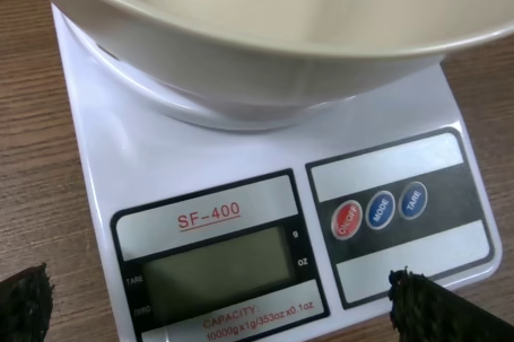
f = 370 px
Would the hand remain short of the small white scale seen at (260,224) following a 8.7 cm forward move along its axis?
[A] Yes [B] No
[B]
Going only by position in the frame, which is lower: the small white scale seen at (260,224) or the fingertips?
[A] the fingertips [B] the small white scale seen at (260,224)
[A]
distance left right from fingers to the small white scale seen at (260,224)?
right: 12 mm
